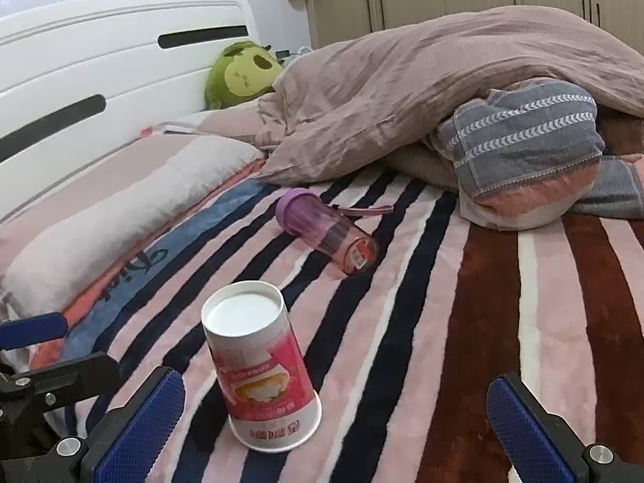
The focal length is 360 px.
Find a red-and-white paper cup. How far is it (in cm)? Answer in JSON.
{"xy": [275, 411], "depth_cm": 24.3}
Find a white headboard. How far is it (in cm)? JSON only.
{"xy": [83, 73], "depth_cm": 70.1}
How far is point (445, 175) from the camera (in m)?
0.627
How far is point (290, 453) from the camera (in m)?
0.264
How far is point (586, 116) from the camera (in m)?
0.382
